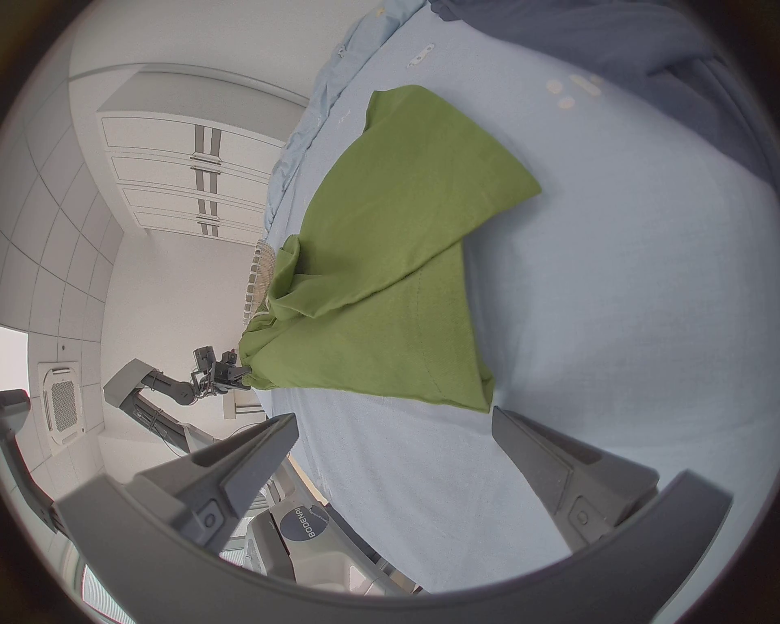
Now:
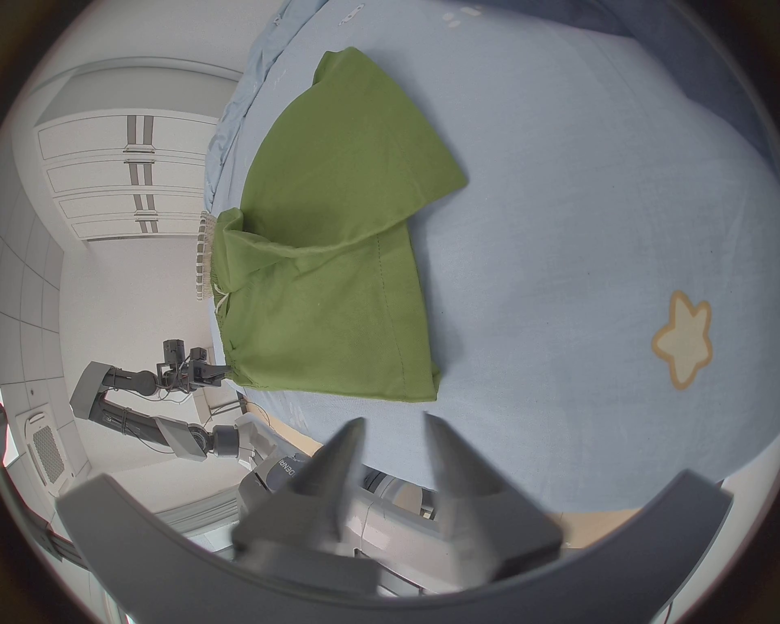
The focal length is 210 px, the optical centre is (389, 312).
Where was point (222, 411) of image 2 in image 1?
[246, 412]
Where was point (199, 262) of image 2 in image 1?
[249, 292]
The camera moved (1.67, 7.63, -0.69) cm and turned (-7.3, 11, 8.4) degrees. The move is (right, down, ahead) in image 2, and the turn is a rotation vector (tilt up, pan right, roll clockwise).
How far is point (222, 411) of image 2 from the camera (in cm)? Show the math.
Match in image 1: (246, 412)
Lens distortion: too large to triangulate
Estimated depth ≈ 245.3 cm
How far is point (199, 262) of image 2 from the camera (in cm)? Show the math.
Match in image 1: (249, 292)
Lens distortion: too large to triangulate
Estimated depth ≈ 41.2 cm
